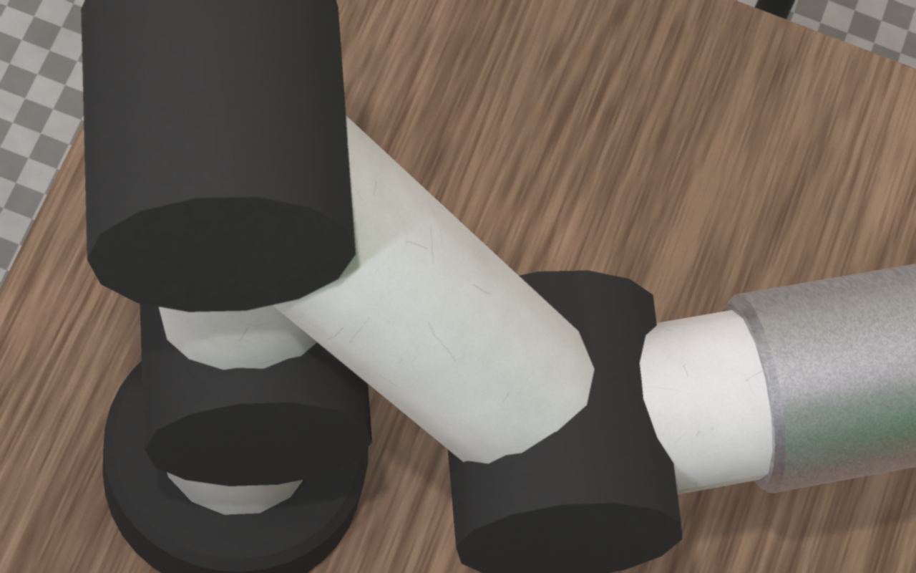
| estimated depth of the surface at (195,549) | 1026 mm |
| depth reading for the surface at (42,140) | 2069 mm |
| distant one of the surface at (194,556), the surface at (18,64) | the surface at (18,64) |
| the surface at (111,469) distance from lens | 1038 mm |
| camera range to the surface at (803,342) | 924 mm |
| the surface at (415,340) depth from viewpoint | 852 mm |
